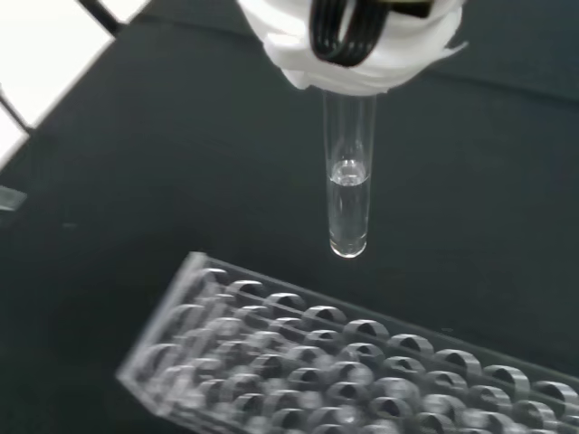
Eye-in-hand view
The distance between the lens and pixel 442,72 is 0.514 m.
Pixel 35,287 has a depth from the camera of 0.414 m.
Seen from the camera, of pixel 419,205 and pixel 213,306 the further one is pixel 419,205.
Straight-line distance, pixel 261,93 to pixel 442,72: 0.169 m.
